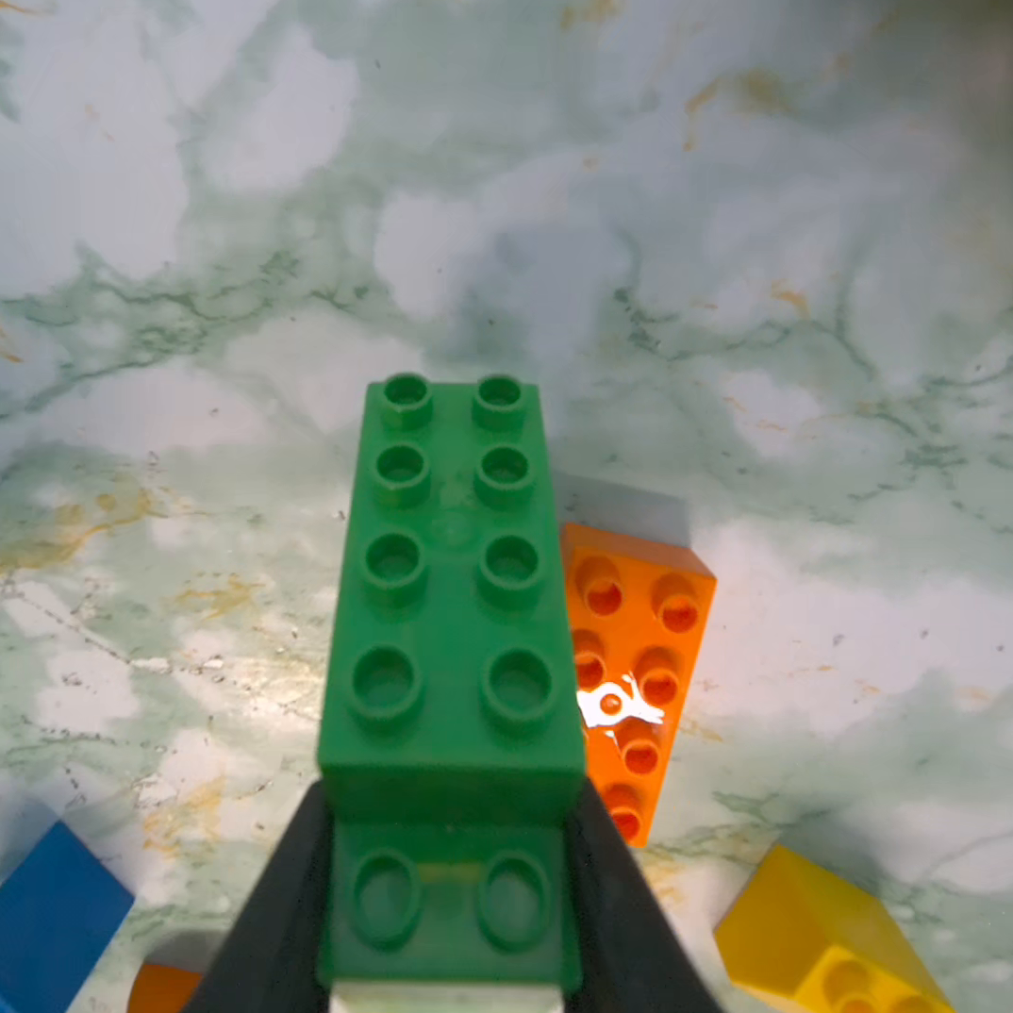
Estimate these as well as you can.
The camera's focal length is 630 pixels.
Prompt: The green square brick @ (453,728) — how wide is it in reality? Use a full sentence.
Response: The real width of the green square brick @ (453,728) is roughly 0.031 meters.

Prompt: What distance separates the green square brick @ (453,728) from the camera? Use a full sentence.
Response: The depth at the green square brick @ (453,728) is 0.076 meters.

Prompt: I need the actual distance from the green square brick @ (453,728) to the blue brick @ (12,968), not the on-screen one. Use a full sentence.
Response: The actual distance between the green square brick @ (453,728) and the blue brick @ (12,968) is close to 0.155 meters.

